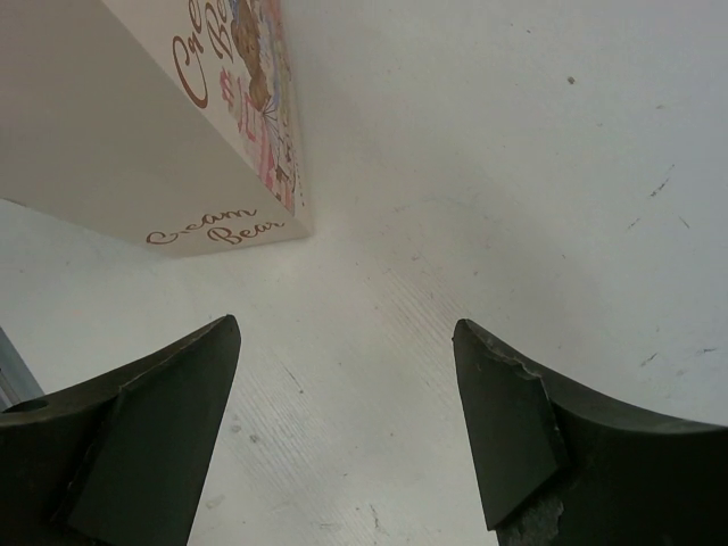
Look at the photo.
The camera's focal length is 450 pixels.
The range from the camera to the point at 554,46 is 37 cm.
The range from the camera to the point at 436,76 is 37 cm.
The range from the camera to the point at 352,354 is 33 cm.
The range from the camera to the point at 118,166 is 19 cm.
The range from the camera to the point at 3,386 is 34 cm.
The range from the camera to the point at 436,509 is 31 cm.
Along the camera's viewing axis, the point at 555,298 is 33 cm out.
